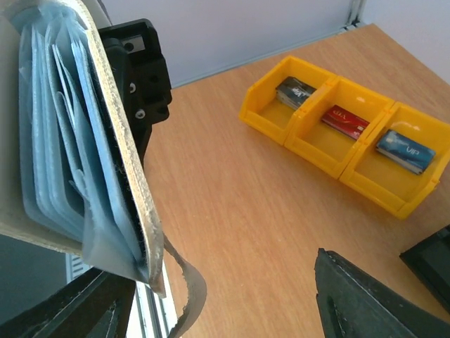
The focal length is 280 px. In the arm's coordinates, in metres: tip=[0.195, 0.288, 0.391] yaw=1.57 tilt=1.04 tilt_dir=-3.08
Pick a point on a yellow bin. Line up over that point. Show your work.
Yellow bin: at (368, 181)
Spot straight below the gripper: (249, 329)
Gap right in the picture: about 0.209 m
Gap up in the picture: about 0.213 m
Picture right, in the arm's axes = (cos(yaw), sin(yaw)) = (cos(1.57), sin(1.57)) = (0.001, 1.000)
Picture up, in the arm's axes = (-sin(yaw), cos(yaw)) = (-1.000, 0.001)
Move = gap right * picture right + gap up * picture up = 0.209 * (0.001, 1.000) + 0.213 * (-1.000, 0.001) = (-0.213, 0.209) m
New position = tip + move = (0.195, 0.288) + (-0.213, 0.209) = (-0.018, 0.497) m
Length of the move = sqrt((-0.213)^2 + 0.209^2) = 0.298 m
Lined up before the move (within 0.02 m)? 0.298 >= 0.02, so no
